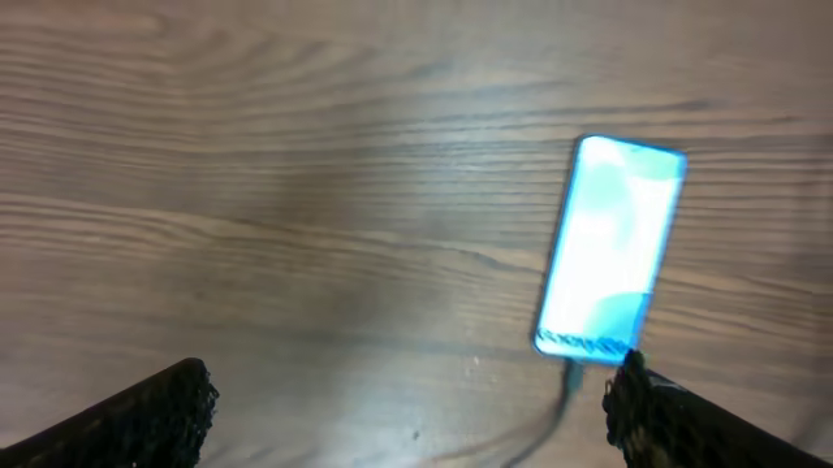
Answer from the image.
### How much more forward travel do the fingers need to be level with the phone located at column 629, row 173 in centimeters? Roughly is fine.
21 cm

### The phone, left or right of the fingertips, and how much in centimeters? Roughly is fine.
15 cm to the right

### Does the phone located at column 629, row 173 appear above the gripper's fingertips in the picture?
yes

